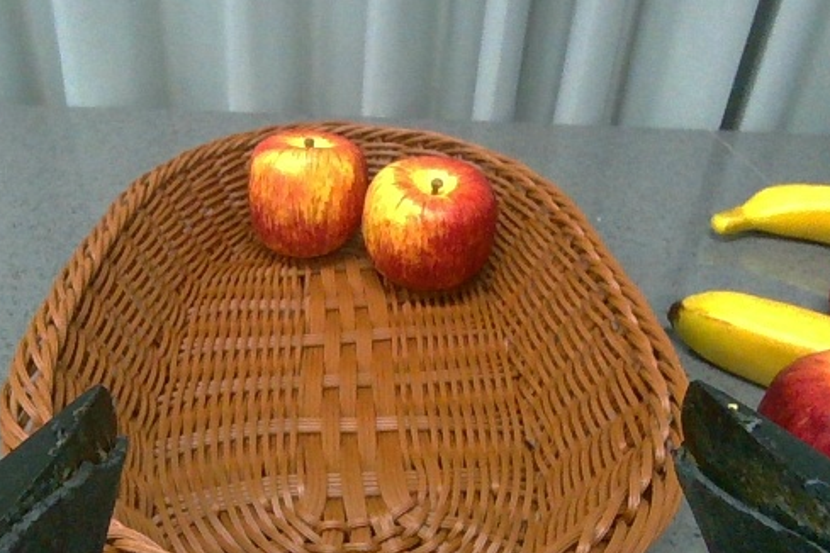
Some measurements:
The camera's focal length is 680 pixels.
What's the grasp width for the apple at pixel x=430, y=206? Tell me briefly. Best guess: 6.6 centimeters.
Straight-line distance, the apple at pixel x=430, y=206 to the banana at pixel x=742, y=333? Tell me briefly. About 16.3 centimeters, straight-line.
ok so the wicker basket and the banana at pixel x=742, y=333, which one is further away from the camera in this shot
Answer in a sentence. That's the banana.
